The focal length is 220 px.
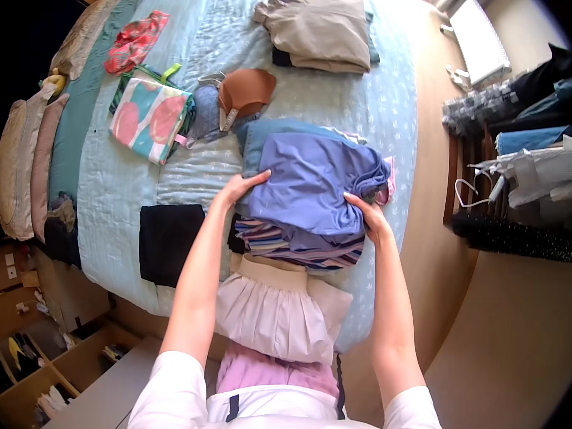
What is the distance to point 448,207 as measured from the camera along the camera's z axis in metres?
1.092

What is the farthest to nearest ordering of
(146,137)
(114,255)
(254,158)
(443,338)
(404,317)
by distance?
(443,338)
(114,255)
(146,137)
(254,158)
(404,317)

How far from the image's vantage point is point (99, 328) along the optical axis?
1.167 meters

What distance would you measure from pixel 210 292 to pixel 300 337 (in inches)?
10.74

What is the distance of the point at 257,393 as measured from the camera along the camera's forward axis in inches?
16.22

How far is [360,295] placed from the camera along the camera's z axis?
542 mm

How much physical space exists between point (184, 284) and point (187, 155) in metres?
0.393

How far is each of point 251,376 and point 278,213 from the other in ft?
1.491

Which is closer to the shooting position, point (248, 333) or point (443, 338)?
point (248, 333)

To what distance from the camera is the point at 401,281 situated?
347 millimetres

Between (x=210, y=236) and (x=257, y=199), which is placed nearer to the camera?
(x=210, y=236)

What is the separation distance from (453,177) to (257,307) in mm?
1349

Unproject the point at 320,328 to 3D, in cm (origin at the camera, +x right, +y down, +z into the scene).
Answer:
(8.4, 26.7, 46.9)

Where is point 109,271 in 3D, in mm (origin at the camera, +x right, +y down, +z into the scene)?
(-659, 210, 610)

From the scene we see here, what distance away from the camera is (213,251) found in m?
0.364

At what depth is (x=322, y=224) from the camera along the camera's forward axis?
0.425 m

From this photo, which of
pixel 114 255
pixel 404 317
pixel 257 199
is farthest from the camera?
pixel 114 255

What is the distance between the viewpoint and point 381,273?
14.95 inches

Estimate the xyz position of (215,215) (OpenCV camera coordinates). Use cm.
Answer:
(-13.1, 0.2, 39.9)

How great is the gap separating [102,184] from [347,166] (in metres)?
0.775

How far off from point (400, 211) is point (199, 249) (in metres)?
0.490

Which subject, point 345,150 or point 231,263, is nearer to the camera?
point 345,150

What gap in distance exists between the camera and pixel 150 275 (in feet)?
1.830
